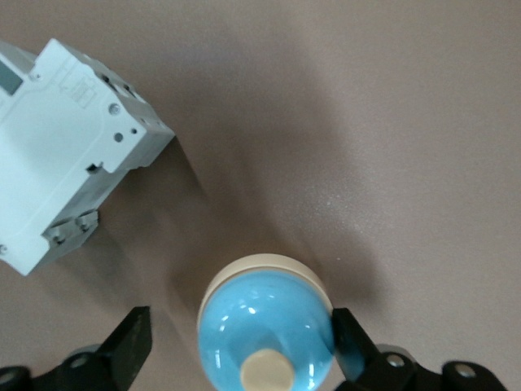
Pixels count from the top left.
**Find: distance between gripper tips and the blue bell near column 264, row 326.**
4.9 centimetres.

